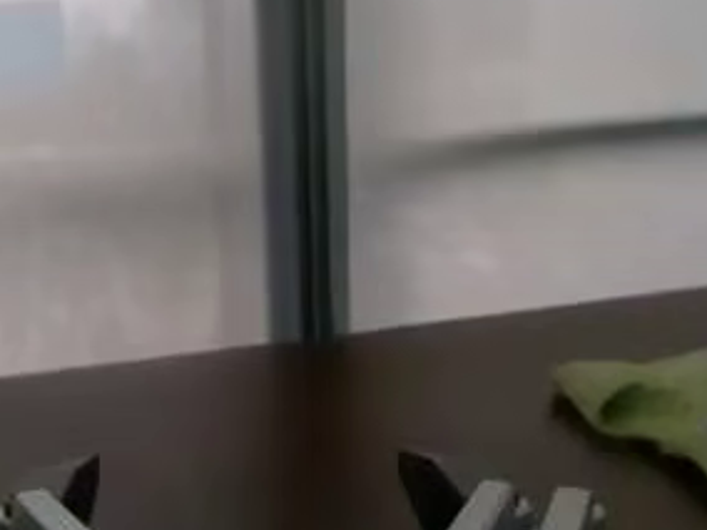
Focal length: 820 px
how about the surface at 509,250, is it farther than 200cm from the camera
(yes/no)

no

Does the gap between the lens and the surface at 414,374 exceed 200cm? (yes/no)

no

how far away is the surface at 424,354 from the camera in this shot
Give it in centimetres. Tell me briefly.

Maybe 73.3cm.

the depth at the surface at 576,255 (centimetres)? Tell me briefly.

Roughly 104.4cm.

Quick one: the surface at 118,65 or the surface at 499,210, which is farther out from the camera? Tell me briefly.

I'd go with the surface at 499,210.

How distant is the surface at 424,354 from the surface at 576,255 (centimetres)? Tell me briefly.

About 38.3cm apart.

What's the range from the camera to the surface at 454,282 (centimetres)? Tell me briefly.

I'd say 100.0cm.

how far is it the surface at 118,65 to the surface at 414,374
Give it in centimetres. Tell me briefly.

Best guess: 41.9cm.

